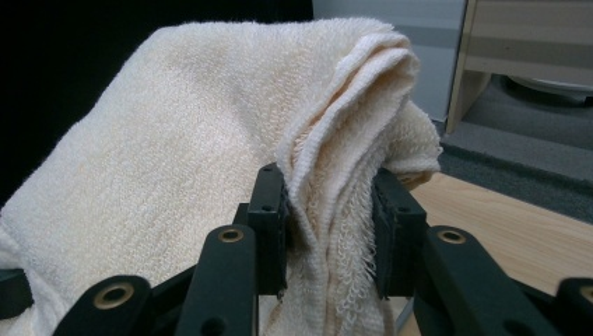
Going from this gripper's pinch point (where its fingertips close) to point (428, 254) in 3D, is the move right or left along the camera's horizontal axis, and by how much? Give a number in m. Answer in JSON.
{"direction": "right", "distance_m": 0.021}

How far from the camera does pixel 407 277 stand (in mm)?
77

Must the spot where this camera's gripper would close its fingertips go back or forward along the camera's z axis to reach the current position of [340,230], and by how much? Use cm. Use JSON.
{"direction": "back", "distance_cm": 3.1}

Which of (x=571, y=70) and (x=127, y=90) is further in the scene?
(x=571, y=70)

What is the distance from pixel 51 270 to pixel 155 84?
3.11 inches

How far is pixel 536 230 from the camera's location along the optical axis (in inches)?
13.61

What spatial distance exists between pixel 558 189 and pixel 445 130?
47.7 cm

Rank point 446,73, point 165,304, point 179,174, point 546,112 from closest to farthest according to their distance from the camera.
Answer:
point 165,304 < point 179,174 < point 446,73 < point 546,112

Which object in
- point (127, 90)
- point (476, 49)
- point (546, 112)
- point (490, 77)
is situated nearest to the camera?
point (127, 90)

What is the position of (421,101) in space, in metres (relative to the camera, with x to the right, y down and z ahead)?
(0.577, -0.307, 1.381)

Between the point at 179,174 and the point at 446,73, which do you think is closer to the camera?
the point at 179,174

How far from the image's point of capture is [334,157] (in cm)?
8.5

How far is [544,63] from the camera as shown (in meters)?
1.038

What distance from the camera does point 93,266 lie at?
0.331 ft

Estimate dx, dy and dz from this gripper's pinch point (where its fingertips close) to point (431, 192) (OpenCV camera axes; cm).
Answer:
(17.8, 2.4, 30.3)

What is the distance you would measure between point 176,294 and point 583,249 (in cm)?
42.3

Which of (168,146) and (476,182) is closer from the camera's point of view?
(168,146)

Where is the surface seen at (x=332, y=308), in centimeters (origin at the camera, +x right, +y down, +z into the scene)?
(1.0, 3.6, 7.8)

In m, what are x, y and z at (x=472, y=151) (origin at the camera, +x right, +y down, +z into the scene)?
(0.754, -0.072, 1.287)

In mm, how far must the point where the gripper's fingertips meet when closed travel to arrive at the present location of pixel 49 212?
105

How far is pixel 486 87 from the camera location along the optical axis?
164.5 centimetres

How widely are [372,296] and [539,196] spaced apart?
132.1 cm

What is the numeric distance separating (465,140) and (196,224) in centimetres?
148.5

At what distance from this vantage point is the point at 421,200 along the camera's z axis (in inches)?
16.03

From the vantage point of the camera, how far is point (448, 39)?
116.9 centimetres

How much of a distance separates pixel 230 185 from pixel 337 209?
0.037m

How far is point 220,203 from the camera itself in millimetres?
98
